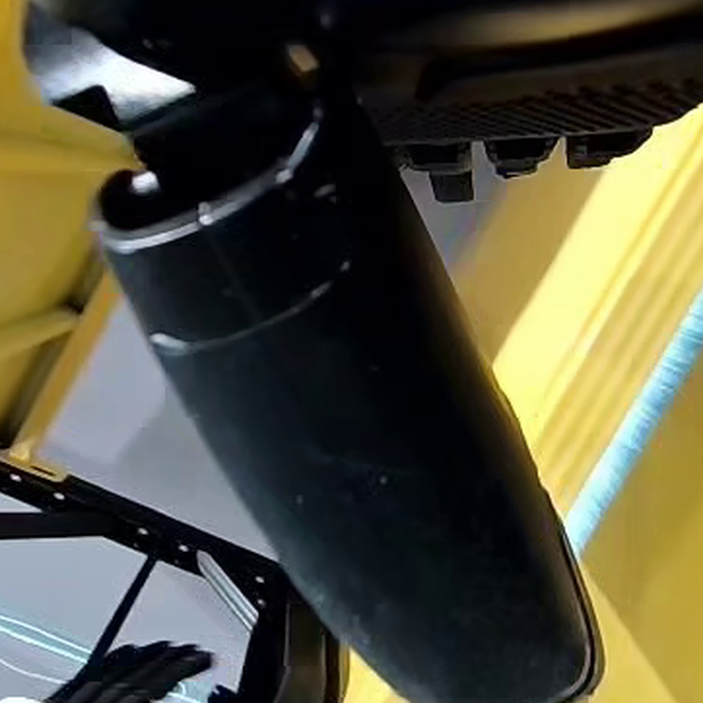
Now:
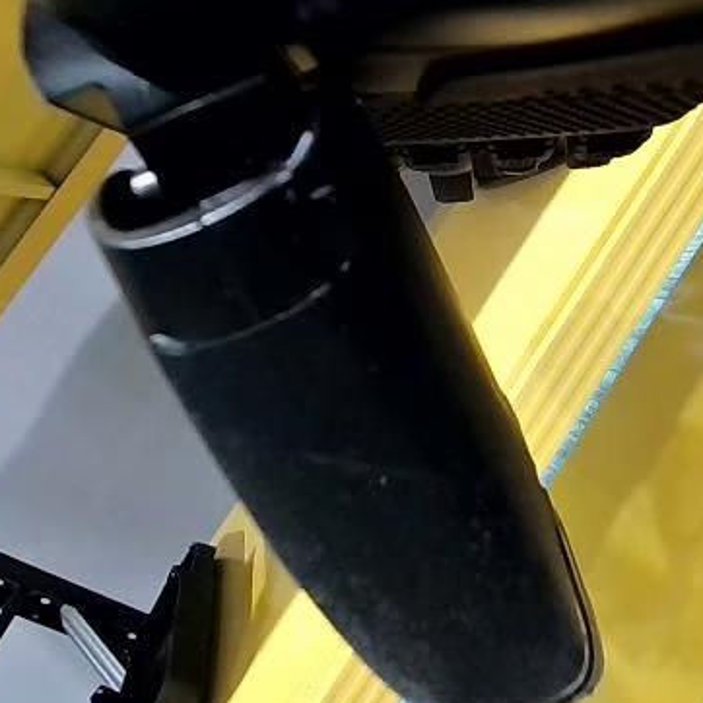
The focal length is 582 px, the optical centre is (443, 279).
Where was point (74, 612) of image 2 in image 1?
[209, 558]
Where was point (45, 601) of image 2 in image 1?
[183, 548]
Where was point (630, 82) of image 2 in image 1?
on the gripper
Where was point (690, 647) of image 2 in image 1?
out of view
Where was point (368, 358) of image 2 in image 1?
on the gripper
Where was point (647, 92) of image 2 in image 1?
on the gripper
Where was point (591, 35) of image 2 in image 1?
on the gripper
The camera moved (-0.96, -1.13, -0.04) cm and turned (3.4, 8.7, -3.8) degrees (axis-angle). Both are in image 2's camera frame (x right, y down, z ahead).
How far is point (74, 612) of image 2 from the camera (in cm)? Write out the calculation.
Same point in image 1: (209, 558)
Lens distortion: small
Without the rotation = (209, 558) rotated by (-3.4, -8.7, 3.8) degrees = (67, 606)
Shift in x = 67 - 74 = -7 px, too small to triangulate
Estimated depth ≈ 70.2 cm
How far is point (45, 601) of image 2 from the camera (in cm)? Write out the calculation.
Same point in image 1: (183, 548)
Lens distortion: small
Without the rotation = (183, 548) rotated by (-3.4, -8.7, 3.8) degrees = (36, 595)
Shift in x = 36 - 45 = -9 px, too small to triangulate
Estimated depth ≈ 70.2 cm
